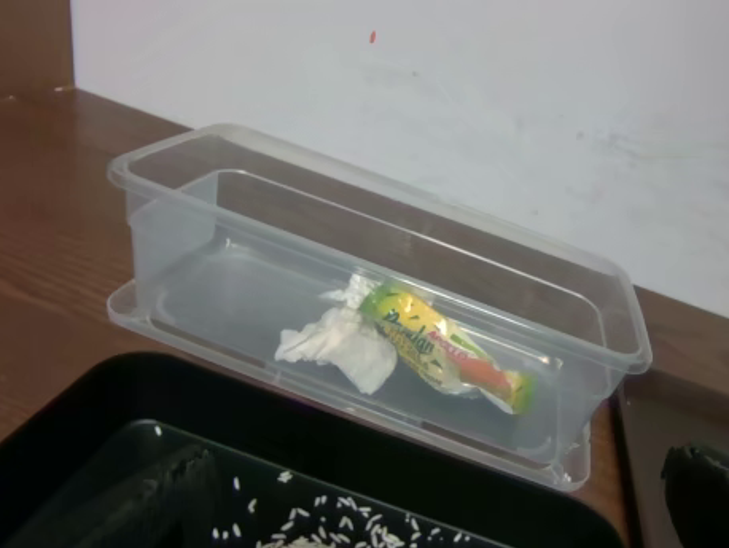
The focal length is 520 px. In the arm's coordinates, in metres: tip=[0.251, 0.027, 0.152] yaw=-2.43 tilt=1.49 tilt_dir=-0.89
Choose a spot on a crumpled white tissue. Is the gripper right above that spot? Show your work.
Crumpled white tissue: at (333, 344)
Where the gripper would land: below the image
Offset right in the image ≈ -0.026 m
Offset up in the image ≈ 0.192 m
Image right, in the arm's axes = (cos(yaw), sin(yaw)) = (cos(-2.43), sin(-2.43)) = (-0.757, -0.653)
Image up, in the arm's axes = (-sin(yaw), cos(yaw)) = (0.653, -0.757)
Move = offset right × image right + offset up × image up = -0.026 × (-0.757, -0.653) + 0.192 × (0.653, -0.757) = (0.145, -0.128) m
Target = tip + move = (0.251, 0.027) + (0.145, -0.128) = (0.396, -0.101) m
Distance to move = √(0.145² + (-0.128)²) = 0.193 m
Lined up (within 0.02 m)? 0.193 ≥ 0.02, so no
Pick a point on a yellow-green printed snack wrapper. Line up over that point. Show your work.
Yellow-green printed snack wrapper: at (440, 348)
Where the gripper would land: below the image
Offset right in the image ≈ 0.033 m
Offset up in the image ≈ 0.170 m
Image right, in the arm's axes = (cos(yaw), sin(yaw)) = (cos(-2.43), sin(-2.43)) = (-0.757, -0.653)
Image up, in the arm's axes = (-sin(yaw), cos(yaw)) = (0.653, -0.757)
Move = offset right × image right + offset up × image up = 0.033 × (-0.757, -0.653) + 0.170 × (0.653, -0.757) = (0.086, -0.150) m
Target = tip + move = (0.251, 0.027) + (0.086, -0.150) = (0.337, -0.123) m
Distance to move = √(0.086² + (-0.150)²) = 0.173 m
Lined up before the move (within 0.02 m)? 0.173 ≥ 0.02, so no
